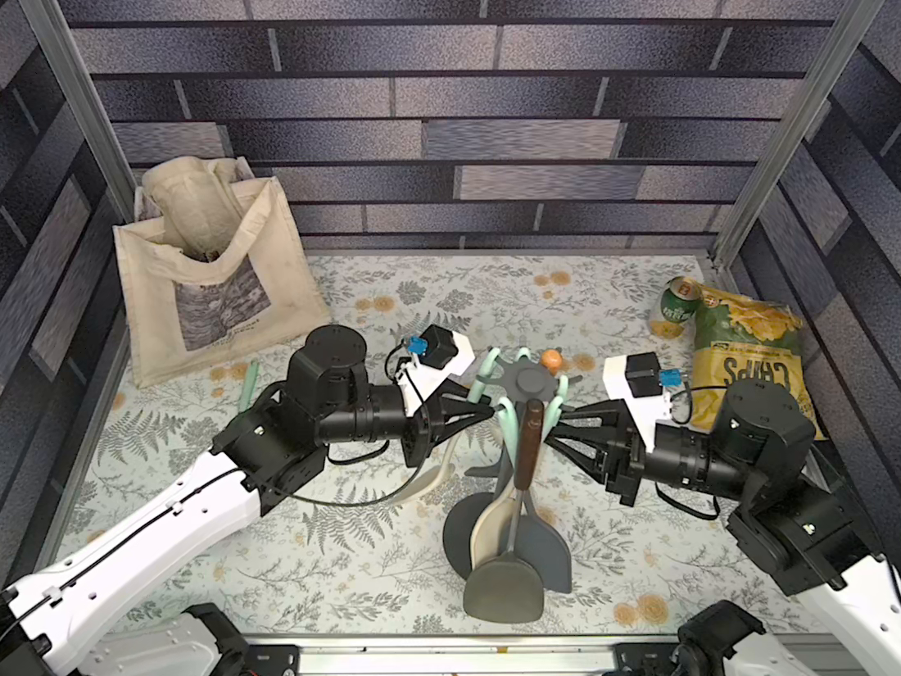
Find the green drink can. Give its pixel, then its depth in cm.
(682, 294), 102.2 cm
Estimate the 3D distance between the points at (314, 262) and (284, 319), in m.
0.184
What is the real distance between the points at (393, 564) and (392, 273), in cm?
56.3
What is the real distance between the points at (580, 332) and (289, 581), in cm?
65.5
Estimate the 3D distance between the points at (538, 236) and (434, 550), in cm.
67.9
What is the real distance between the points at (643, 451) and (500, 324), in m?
0.580
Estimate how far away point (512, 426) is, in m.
0.558
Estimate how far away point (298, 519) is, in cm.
89.0
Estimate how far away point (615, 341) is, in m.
1.100
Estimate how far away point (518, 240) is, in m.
1.258
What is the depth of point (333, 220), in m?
1.218
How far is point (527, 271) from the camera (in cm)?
120.9
